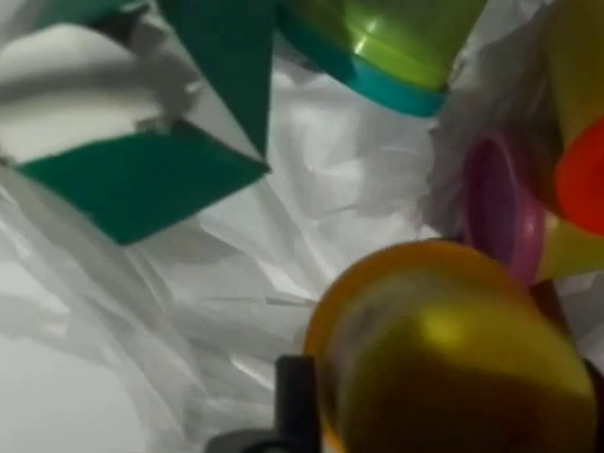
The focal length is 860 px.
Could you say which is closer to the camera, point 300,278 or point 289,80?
point 289,80

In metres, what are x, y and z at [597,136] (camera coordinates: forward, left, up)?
(0.205, -0.069, 0.021)

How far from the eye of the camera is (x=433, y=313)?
144 mm

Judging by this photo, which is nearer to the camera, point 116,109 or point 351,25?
point 116,109

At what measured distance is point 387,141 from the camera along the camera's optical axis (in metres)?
0.271

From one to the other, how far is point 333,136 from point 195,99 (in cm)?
13.9

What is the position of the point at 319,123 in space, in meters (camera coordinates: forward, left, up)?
(0.267, -0.005, 0.031)

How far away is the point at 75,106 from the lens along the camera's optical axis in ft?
0.411

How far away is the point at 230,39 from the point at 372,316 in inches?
2.18

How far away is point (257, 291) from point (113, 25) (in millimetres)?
187

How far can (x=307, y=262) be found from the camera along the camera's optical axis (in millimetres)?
301

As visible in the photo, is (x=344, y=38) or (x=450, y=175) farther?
(x=450, y=175)

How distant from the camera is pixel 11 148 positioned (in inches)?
5.05

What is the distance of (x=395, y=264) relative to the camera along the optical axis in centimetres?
17.0

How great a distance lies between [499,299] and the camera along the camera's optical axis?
151mm

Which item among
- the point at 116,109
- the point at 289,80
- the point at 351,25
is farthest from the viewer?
the point at 289,80

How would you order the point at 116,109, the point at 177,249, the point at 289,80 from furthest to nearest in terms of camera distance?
1. the point at 177,249
2. the point at 289,80
3. the point at 116,109

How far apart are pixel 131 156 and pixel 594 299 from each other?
0.197 metres

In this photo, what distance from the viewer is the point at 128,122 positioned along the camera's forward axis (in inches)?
4.98

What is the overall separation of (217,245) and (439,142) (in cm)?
8.2

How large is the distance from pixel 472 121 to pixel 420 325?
0.442 ft

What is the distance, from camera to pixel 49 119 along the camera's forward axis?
0.126 m

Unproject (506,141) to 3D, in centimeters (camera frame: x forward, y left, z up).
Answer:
(24.5, -5.7, 2.4)
